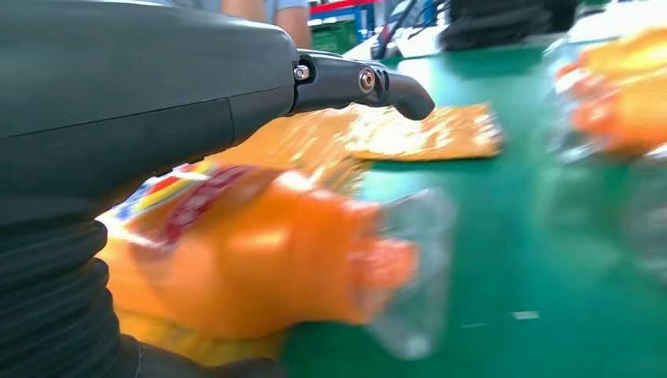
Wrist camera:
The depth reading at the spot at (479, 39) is 71.2 centimeters.
